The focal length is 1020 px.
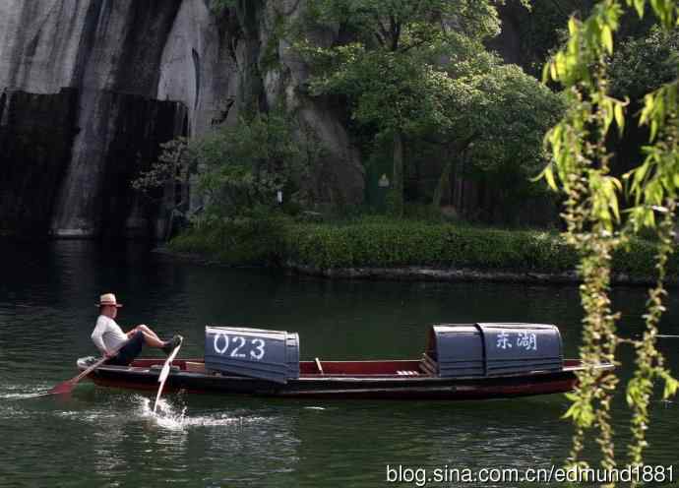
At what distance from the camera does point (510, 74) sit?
42312 millimetres

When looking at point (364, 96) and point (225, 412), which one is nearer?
point (225, 412)

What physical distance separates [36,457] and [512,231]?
3034 cm

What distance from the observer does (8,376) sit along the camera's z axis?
20141mm

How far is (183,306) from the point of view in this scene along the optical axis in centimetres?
3044

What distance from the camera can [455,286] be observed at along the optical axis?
37938mm

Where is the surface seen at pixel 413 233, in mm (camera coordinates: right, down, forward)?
(2973, -413, 40688)

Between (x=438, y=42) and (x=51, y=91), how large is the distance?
2293cm

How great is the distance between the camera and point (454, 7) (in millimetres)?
42000

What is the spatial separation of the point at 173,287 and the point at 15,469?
20.6 m

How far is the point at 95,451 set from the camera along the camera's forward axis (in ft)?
50.5

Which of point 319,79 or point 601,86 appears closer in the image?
point 601,86

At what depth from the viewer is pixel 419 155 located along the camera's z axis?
155 feet

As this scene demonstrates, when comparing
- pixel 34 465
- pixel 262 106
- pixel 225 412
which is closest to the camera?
pixel 34 465

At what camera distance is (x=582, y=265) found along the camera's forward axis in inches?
289

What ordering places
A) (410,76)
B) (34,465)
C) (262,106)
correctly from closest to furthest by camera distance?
(34,465) → (410,76) → (262,106)

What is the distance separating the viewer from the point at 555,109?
139 feet

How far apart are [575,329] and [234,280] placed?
1408cm

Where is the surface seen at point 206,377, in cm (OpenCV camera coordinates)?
(-246, 246, 1878)

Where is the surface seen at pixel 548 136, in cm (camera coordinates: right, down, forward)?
(150, -77, 730)

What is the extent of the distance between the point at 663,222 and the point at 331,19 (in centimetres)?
3658

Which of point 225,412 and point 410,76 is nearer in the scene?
point 225,412

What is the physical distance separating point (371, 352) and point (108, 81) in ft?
119
